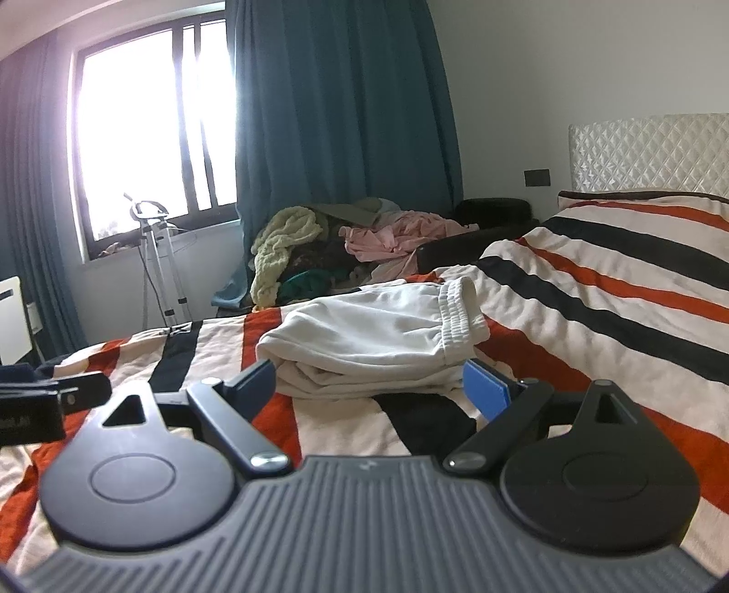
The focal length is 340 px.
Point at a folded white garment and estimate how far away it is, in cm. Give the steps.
Position in the image: (373, 341)
Edge pixels: (256, 353), (488, 330)
Apparent size = √((488 − 256)² + (353 − 330)²) = 233 px
Real size ≈ 32.7 cm
Distance from the camera = focal length × real size / apparent size = 340 × 32.7 / 233 = 47.7 cm
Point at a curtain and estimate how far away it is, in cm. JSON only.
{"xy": [337, 114], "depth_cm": 179.8}
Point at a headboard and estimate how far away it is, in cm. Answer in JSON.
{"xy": [647, 150], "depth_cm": 83.7}
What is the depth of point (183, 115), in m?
1.681
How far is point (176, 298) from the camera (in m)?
1.678
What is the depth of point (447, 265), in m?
1.373
